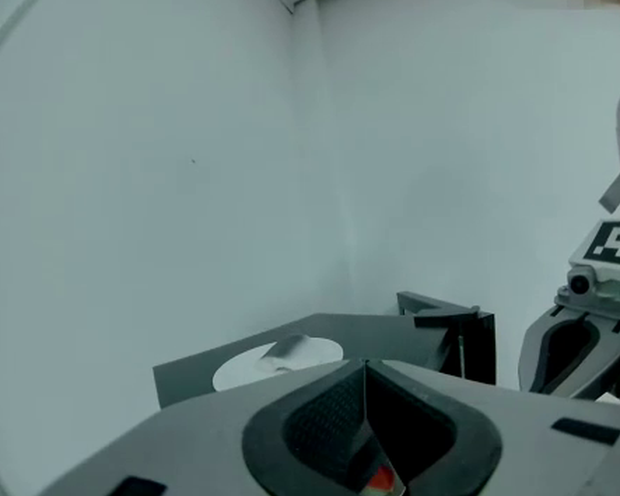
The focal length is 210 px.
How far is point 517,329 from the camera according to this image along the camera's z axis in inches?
17.00

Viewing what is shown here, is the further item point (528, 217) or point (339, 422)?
point (528, 217)

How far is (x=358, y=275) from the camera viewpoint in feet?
2.334

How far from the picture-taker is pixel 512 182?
469mm

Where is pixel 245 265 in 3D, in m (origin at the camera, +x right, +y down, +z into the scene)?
(-0.157, 0.041, 0.517)

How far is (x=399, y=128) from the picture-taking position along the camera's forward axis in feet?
2.143

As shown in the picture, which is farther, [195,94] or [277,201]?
[277,201]

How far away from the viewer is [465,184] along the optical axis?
547mm

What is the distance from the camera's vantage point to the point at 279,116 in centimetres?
70.6

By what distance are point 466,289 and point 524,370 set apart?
549 mm

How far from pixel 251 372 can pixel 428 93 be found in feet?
3.111

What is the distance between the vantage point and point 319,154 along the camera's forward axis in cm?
76.7

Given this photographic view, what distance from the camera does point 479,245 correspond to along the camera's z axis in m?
0.521

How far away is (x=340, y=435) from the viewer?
0.076m

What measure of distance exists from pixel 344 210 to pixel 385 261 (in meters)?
0.230

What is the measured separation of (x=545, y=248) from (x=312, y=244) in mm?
787

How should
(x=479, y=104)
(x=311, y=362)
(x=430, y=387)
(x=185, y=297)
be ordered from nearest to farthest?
(x=430, y=387) → (x=311, y=362) → (x=185, y=297) → (x=479, y=104)

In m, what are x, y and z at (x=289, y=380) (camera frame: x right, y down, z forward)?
(-0.012, 0.060, 0.087)

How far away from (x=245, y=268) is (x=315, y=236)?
304 millimetres

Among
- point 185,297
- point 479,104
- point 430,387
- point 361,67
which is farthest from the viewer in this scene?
point 361,67

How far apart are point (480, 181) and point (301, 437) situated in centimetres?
76.7

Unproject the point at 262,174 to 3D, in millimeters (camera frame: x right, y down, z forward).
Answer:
(-142, -212, 609)

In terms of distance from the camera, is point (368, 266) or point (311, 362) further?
point (368, 266)
